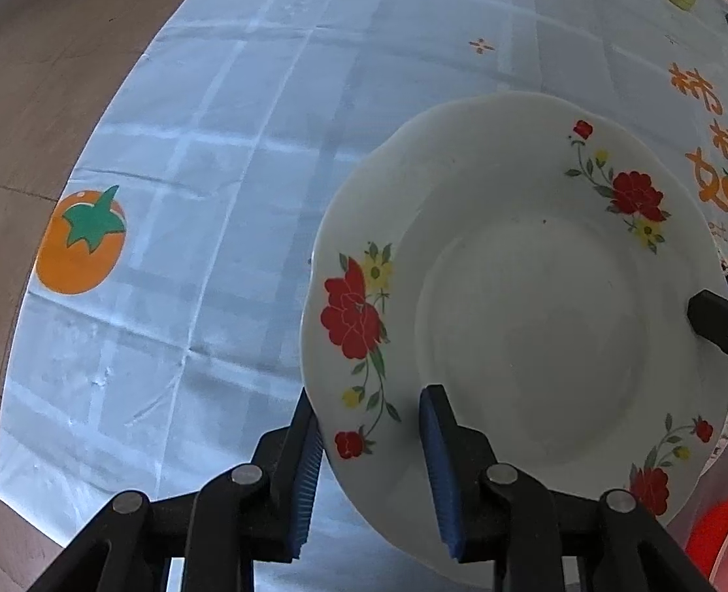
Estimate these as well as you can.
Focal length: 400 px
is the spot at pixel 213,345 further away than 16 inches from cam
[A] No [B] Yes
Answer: A
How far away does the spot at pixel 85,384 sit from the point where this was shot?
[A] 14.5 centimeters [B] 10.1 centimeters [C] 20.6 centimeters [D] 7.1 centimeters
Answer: C
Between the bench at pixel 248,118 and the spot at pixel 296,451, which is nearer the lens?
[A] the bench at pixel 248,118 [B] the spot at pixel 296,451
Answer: B
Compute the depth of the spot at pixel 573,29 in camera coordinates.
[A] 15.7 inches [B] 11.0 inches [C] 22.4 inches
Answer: B
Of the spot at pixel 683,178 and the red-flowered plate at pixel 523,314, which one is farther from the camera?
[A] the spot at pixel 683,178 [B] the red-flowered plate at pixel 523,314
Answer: A
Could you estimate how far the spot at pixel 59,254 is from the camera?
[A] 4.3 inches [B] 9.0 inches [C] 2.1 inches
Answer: B
